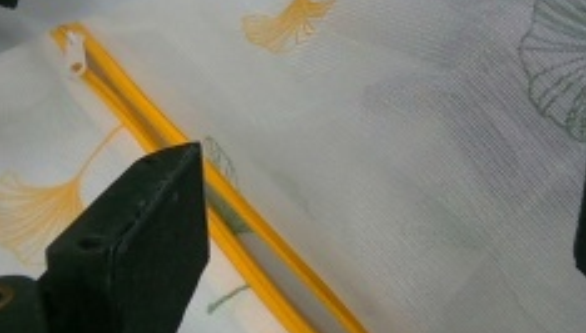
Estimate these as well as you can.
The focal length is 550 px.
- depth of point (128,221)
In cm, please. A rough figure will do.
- Depth: 7 cm.
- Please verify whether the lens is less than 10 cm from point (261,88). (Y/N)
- N
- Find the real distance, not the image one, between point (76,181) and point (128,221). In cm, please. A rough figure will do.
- Around 14 cm, point to point.
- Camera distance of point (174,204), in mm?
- 85 mm.
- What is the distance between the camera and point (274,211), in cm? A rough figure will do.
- Point (274,211) sits about 18 cm away.
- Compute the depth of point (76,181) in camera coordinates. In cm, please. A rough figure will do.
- 20 cm or so.
